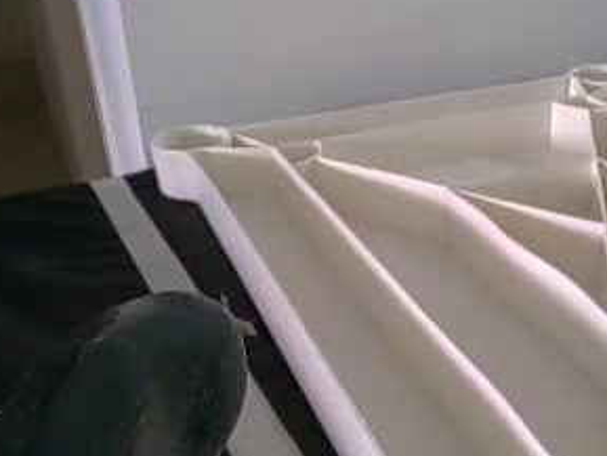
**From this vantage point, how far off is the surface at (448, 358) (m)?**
Approx. 0.312 m.

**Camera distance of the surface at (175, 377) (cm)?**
Approx. 8.3 cm.

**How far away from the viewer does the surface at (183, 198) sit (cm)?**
Approx. 54.0 cm.

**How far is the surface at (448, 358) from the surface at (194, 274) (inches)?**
Approx. 7.1 in.

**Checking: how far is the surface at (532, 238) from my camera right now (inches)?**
Approx. 16.8 in.

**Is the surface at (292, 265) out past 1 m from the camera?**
No.

